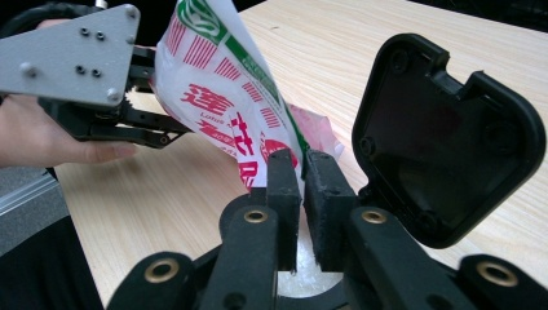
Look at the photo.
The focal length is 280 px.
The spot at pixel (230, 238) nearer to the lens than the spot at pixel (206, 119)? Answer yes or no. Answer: Yes.
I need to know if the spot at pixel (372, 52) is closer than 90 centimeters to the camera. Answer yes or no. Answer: Yes.
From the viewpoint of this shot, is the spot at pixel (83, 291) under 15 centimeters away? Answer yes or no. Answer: No.
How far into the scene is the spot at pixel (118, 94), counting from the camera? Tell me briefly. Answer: The spot at pixel (118, 94) is at a depth of 15.0 centimeters.
